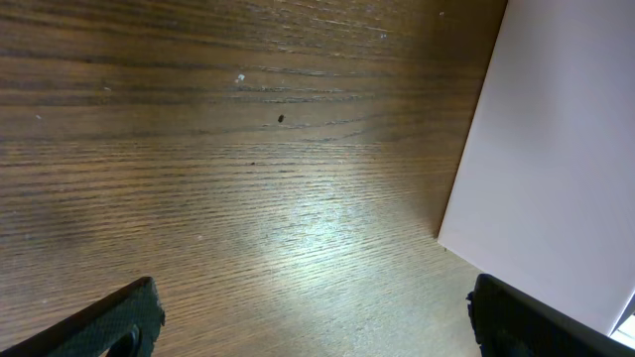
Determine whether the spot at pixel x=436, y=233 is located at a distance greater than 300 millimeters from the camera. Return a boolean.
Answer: False
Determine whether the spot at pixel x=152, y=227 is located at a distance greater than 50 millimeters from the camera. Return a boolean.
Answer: True
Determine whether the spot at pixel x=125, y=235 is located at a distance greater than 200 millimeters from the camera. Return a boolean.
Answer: False
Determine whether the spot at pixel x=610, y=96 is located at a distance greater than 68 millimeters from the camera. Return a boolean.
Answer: True
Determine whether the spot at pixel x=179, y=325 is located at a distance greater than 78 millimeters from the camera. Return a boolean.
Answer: True
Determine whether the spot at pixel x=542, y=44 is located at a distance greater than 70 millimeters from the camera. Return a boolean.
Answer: True
